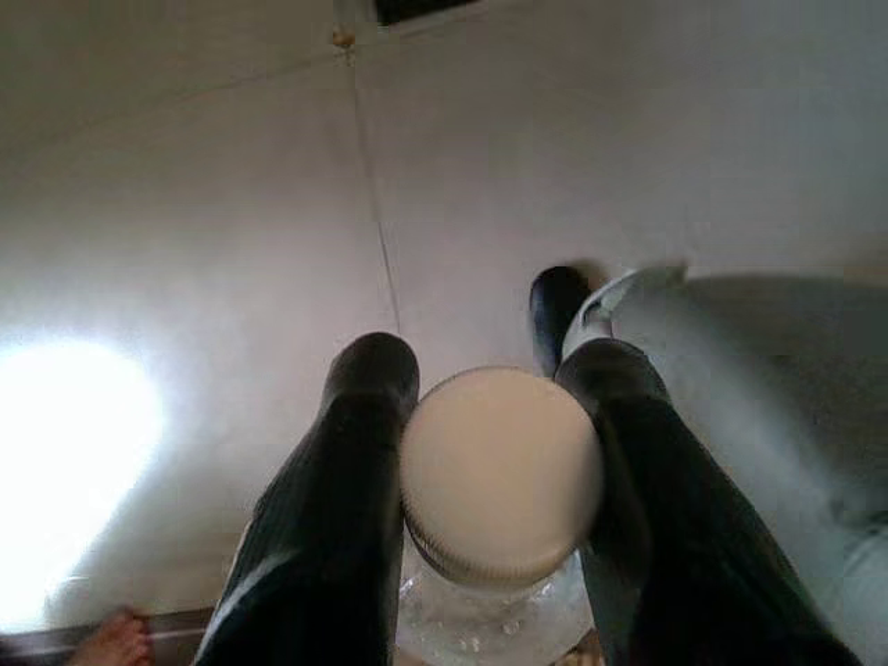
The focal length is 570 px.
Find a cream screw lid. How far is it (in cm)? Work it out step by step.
Pixel: (501, 451)
Endpoints: (502, 368), (502, 587)
Size in the image = 587 - 368 = 219 px
Actual size ~ 2.9 cm
Distance = focal length * actual size / size in the image = 570 * 2.9 / 219 = 7.5 cm
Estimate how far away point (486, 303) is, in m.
0.645
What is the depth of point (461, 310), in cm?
65.0
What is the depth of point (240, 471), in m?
0.705
